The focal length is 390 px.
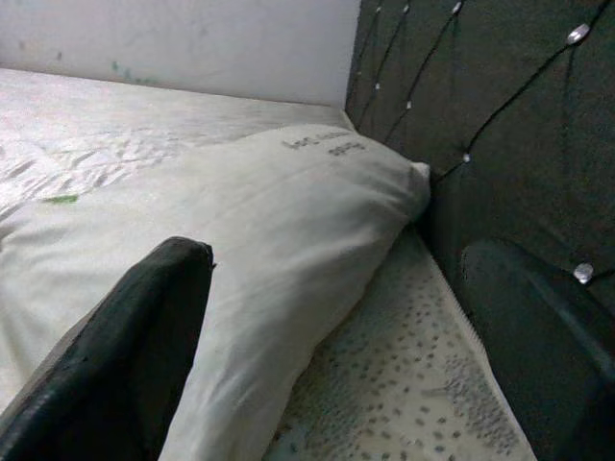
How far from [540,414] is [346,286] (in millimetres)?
290

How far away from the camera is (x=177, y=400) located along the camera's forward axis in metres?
0.08

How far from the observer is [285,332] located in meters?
0.28

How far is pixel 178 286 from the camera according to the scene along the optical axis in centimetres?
7.8

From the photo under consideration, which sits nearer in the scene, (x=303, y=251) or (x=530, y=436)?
(x=530, y=436)

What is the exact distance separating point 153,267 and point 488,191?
1.511ft

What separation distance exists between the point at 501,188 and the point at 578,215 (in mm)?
117

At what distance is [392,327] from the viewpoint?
1.500ft

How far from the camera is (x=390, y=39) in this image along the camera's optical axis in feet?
2.96

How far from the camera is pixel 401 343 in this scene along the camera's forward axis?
1.431 feet

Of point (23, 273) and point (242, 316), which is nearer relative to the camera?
point (242, 316)

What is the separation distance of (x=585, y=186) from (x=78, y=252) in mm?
421

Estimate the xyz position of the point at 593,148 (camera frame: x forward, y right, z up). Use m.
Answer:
(0.320, 0.235, 0.064)

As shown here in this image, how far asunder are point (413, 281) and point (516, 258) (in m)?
0.47

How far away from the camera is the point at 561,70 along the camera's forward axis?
0.36 metres

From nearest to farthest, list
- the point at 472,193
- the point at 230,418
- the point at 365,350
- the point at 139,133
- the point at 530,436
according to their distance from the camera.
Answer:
the point at 530,436
the point at 230,418
the point at 365,350
the point at 472,193
the point at 139,133

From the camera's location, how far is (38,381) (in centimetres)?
5.4

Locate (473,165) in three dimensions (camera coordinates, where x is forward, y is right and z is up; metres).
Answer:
(0.503, 0.214, 0.078)

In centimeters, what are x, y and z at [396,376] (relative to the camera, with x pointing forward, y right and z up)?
(39.5, 9.0, -15.3)

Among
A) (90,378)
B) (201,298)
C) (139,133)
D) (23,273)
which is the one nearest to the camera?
(90,378)

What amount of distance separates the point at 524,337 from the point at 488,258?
20 millimetres

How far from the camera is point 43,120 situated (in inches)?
36.83

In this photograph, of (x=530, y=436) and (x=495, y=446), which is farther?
(x=495, y=446)
